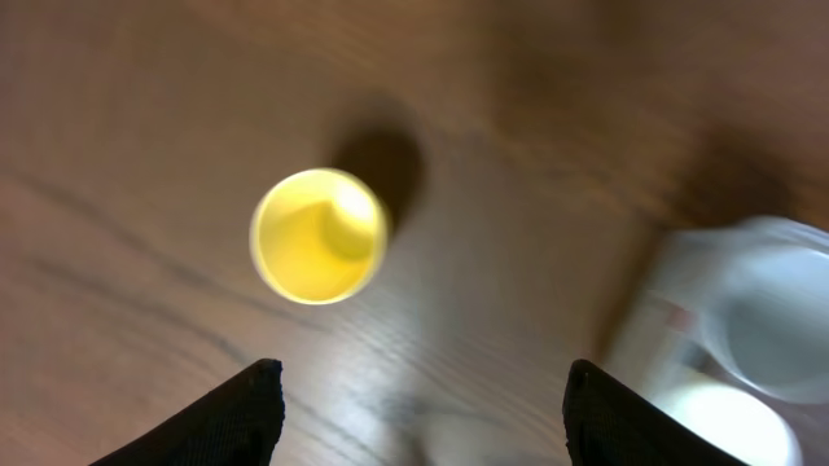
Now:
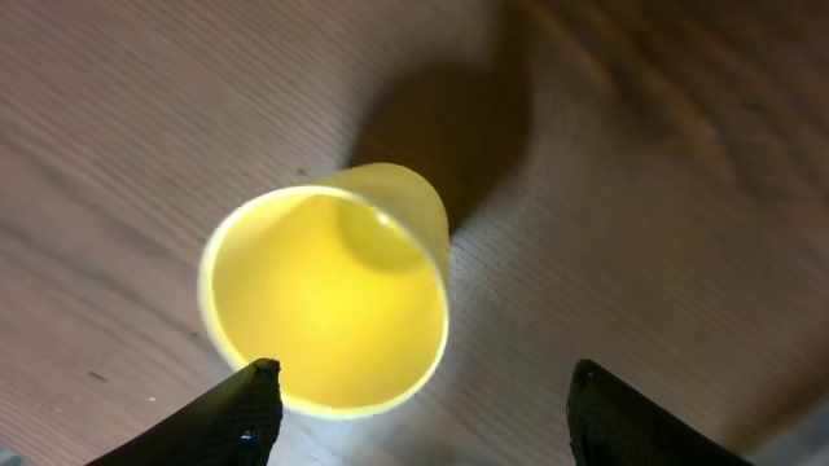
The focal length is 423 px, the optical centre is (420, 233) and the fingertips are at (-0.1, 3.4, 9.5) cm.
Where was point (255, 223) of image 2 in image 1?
[277, 208]
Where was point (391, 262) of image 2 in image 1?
[357, 252]
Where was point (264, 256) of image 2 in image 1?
[285, 238]
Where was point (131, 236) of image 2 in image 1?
[181, 273]
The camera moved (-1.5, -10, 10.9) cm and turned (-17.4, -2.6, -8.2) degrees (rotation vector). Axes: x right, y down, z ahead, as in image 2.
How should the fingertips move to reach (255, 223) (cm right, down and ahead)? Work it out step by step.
In image 1: (277, 208)
Lens distortion: small
Without the rotation = (277, 208) rotated by (17.4, 2.6, 8.2) degrees = (303, 54)
Shift in y = 54 − 223 = -169 px
Pixels from centre = 54 − 233 = -179 px
Depth = (focal length × move down − pixels from centre × move ahead) ÷ shift = (423 × (-10) − (-179) × 10.9) ÷ (-169) = (-4230 − (-1951.1)) ÷ (-169) = -2278.9 ÷ (-169) = 13.5 cm
Right of the camera = (x − centre x) × depth ÷ focal length = (255 − 420) × 13.5 ÷ 423 = -5.3 cm
Down from the camera = (y − centre y) × depth ÷ focal length = (223 − 233) × 13.5 ÷ 423 = -0.3 cm
From the fingertips = (right, down, depth) − fingertips = (-5.3, -0.3, 13.5) − (-0.1, 3.4, 9.5) = (-5.2, -3.7, 4.0) cm
Between the fingers? no
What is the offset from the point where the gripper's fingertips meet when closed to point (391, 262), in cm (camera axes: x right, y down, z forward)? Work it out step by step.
In image 1: (357, 252)
Lens distortion: small
Without the rotation = (357, 252) rotated by (17.4, 2.6, 8.2) degrees = (382, 113)
Shift in y = 113 − 262 = -149 px
Pixels from centre = 113 − 233 = -120 px
Depth = (focal length × move down − pixels from centre × move ahead) ÷ shift = (423 × (-10) − (-120) × 10.9) ÷ (-149) = (-4230 − (-1308)) ÷ (-149) = -2922 ÷ (-149) = 19.6 cm
Right of the camera = (x − centre x) × depth ÷ focal length = (391 − 420) × 19.6 ÷ 423 = -1.3 cm
Down from the camera = (y − centre y) × depth ÷ focal length = (262 − 233) × 19.6 ÷ 423 = 1.3 cm
From the fingertips = (right, down, depth) − fingertips = (-1.3, 1.3, 19.6) − (-0.1, 3.4, 9.5) = (-1.2, -2.1, 10.1) cm
Between the fingers? no
